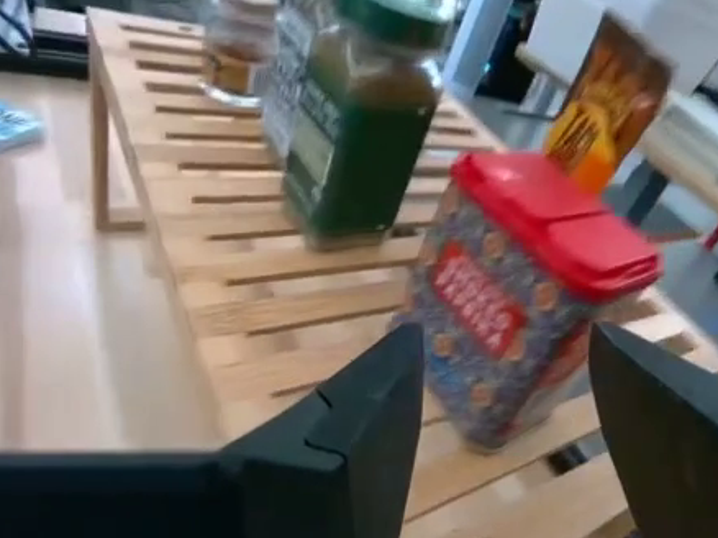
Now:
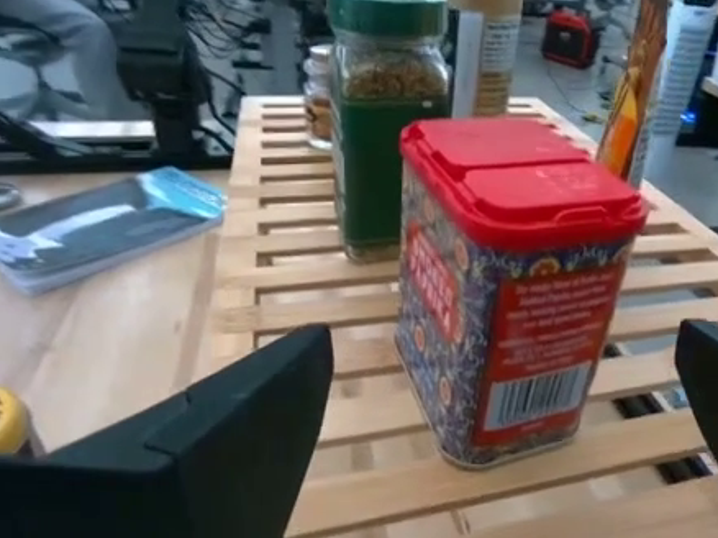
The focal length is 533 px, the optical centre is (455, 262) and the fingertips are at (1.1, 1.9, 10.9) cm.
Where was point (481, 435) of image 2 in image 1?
[508, 428]
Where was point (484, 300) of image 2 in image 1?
[558, 334]
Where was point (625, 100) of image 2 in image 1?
[595, 141]
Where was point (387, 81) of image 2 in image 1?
[393, 87]
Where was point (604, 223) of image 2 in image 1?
[647, 277]
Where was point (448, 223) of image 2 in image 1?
[529, 268]
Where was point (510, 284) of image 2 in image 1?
[581, 324]
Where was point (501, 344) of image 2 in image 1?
[553, 364]
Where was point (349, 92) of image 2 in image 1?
[356, 92]
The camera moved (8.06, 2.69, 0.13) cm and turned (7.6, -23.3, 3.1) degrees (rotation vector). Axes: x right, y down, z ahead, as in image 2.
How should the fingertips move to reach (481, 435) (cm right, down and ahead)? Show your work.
In image 1: (508, 428)
Lens distortion: small
Corrected for the turn = (508, 428) rotated by (-7.6, 23.3, -3.1) degrees = (775, 531)
Shift in x = 775 - 481 = 294 px
Pixels from centre = 775 - 455 = 320 px
Depth = (focal length * move right - pixels from centre * move ahead) / shift = (533 * 8.06 - 320 * 0.13) / 294 = (4295.98 - 41.6) / 294 = 4254.38 / 294 = 14.5 cm
Right of the camera = (x - centre x) * depth / focal length = (481 - 455) * 14.5 / 533 = 0.7 cm
Down from the camera = (y - centre y) * depth / focal length = (435 - 262) * 14.5 / 533 = 4.7 cm
From the fingertips = (right, down, depth) - fingertips = (0.7, 4.7, 14.5) - (1.1, 1.9, 10.9) = (-0.4, 2.8, 3.6) cm
Is that point where the fingertips would close? no
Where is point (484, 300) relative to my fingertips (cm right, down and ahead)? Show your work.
In image 1: (558, 334)
Lens distortion: small
Corrected for the turn = (558, 334) rotated by (-7.6, 23.3, -3.1) degrees = (833, 416)
Shift in x = 833 - 484 = 349 px
Pixels from centre = 833 - 455 = 378 px
Depth = (focal length * move right - pixels from centre * move ahead) / shift = (533 * 8.06 - 378 * 0.13) / 349 = (4295.98 - 49.14) / 349 = 4246.84 / 349 = 12.2 cm
Right of the camera = (x - centre x) * depth / focal length = (484 - 455) * 12.2 / 533 = 0.7 cm
Down from the camera = (y - centre y) * depth / focal length = (300 - 262) * 12.2 / 533 = 0.9 cm
From the fingertips = (right, down, depth) - fingertips = (0.7, 0.9, 12.2) - (1.1, 1.9, 10.9) = (-0.4, -1.0, 1.3) cm
Is that point where the fingertips would close? no
